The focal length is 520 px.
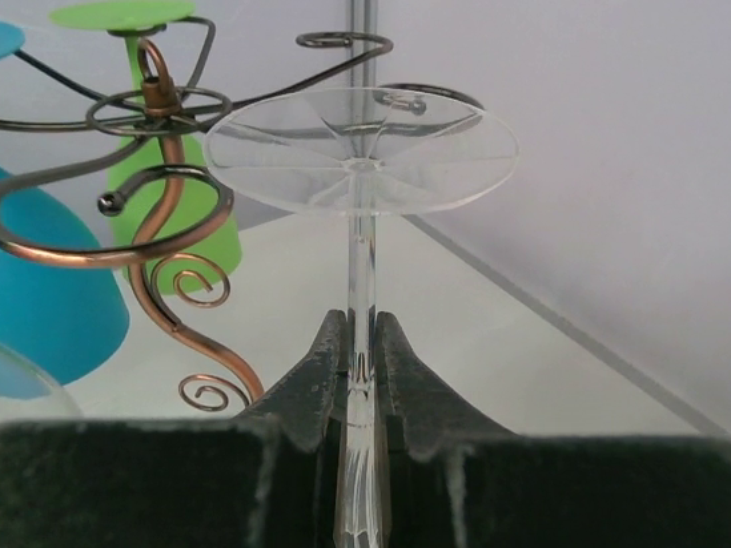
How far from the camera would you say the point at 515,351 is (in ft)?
1.80

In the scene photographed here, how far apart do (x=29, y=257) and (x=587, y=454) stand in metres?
0.11

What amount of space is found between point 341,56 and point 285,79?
0.308 ft

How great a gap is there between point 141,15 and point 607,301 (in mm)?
501

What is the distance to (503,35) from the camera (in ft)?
1.78

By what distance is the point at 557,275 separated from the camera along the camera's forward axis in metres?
0.60

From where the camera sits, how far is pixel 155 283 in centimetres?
26.8

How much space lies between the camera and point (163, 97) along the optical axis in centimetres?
20.3

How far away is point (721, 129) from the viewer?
403mm

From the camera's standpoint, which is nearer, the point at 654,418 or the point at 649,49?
the point at 649,49

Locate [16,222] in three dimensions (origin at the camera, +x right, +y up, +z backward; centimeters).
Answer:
(-16.4, 2.4, -24.3)

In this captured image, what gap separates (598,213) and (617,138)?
79 mm

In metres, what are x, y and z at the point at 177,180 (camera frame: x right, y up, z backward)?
(-0.083, 0.041, -0.228)

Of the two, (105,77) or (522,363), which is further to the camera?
(105,77)

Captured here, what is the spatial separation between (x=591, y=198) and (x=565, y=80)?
0.397 ft

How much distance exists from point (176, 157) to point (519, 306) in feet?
1.55

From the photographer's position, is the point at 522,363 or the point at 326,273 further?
the point at 326,273

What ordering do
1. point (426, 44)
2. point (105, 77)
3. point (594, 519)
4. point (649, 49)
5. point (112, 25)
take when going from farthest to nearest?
point (426, 44) > point (105, 77) > point (649, 49) > point (112, 25) > point (594, 519)

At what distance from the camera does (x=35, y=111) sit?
56.3cm

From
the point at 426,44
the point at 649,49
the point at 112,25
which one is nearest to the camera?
the point at 112,25

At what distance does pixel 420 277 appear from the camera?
0.65m

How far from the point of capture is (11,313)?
249mm

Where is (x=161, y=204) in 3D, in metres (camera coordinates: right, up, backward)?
(-0.093, 0.032, -0.236)
